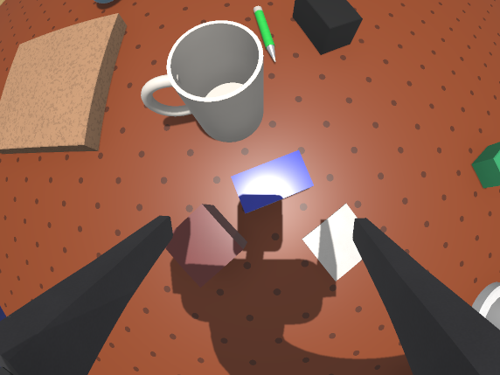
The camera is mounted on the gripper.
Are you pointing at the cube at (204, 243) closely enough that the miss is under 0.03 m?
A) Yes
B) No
B
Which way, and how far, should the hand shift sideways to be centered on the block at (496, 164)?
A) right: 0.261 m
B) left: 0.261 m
A
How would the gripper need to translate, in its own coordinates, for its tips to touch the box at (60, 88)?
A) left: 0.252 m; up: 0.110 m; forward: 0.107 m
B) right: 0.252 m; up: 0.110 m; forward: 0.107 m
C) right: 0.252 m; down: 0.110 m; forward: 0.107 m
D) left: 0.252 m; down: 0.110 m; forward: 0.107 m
A
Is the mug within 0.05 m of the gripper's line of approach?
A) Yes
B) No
B
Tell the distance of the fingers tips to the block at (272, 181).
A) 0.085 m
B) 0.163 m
A
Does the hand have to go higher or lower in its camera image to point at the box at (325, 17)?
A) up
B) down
A
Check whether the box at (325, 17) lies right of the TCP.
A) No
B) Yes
B
